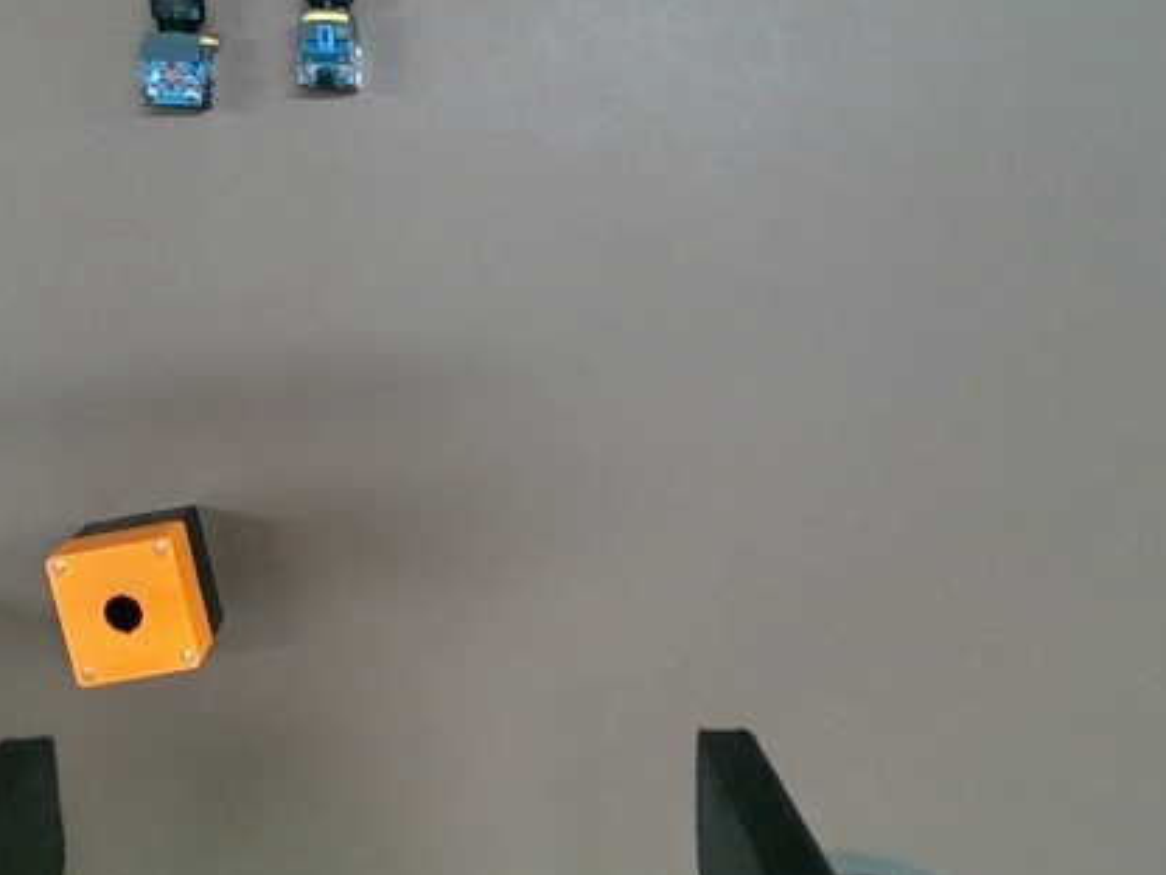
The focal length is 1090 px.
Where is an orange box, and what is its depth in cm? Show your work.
Position in the image: (135, 590)
Endpoints: (59, 615), (212, 580)
Size in the image = √((212 - 59)² + (615 - 580)²) = 157 px
True size ≈ 8.5 cm
Distance from the camera = focal length · true size / size in the image = 1090 · 8.5 / 157 = 59.0 cm
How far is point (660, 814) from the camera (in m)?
0.69
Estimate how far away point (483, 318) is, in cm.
63.3
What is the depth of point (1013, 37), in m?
0.60
